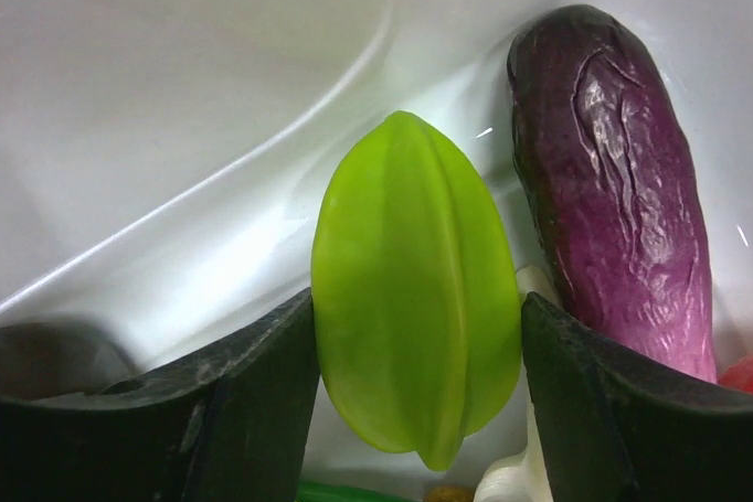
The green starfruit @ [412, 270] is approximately 5.4 cm in width.
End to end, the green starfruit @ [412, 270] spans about 9.4 cm.
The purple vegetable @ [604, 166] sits 11.5 cm from the camera.
